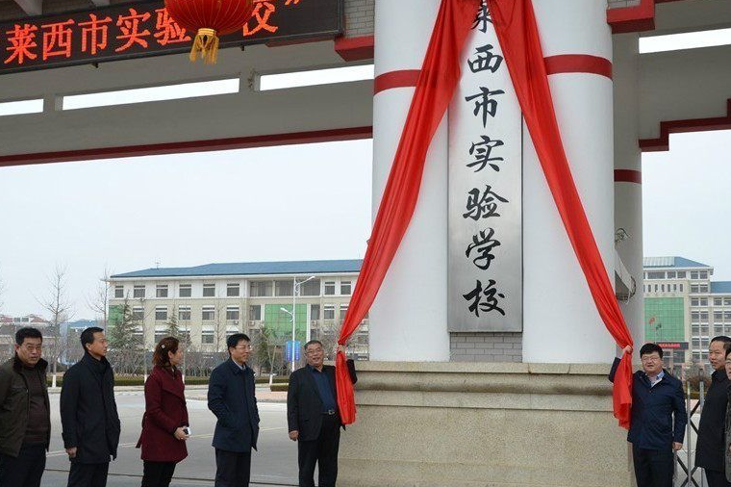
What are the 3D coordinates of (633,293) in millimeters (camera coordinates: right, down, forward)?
(3119, 580, 9985)

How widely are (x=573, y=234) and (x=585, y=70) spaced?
1.27 metres

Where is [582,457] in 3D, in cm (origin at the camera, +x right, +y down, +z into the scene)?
(153, 151, 600)

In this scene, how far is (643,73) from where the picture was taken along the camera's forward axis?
10.2m

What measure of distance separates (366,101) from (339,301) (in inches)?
1887

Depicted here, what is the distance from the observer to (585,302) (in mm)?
6190

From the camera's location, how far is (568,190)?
6217 mm

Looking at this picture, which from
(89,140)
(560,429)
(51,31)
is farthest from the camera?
(89,140)

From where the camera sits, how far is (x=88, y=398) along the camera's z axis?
16.7ft

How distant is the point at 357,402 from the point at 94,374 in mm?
2169

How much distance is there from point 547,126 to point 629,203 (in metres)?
4.46

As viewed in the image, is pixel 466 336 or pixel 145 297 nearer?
pixel 466 336

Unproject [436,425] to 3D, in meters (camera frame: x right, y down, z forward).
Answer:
(0.53, 1.37, 6.35)

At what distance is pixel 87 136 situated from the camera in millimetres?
10972

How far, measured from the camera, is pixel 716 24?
30.9ft

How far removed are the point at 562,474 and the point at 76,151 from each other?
775 centimetres

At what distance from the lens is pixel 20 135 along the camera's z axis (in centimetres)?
1123

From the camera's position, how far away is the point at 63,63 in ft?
26.8

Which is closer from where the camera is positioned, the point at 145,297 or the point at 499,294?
the point at 499,294

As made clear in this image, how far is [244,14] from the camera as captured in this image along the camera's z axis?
264 inches

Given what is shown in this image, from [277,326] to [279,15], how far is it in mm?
53145

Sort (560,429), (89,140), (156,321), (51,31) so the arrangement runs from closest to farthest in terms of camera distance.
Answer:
(560,429), (51,31), (89,140), (156,321)

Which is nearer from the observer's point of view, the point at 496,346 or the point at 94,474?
the point at 94,474
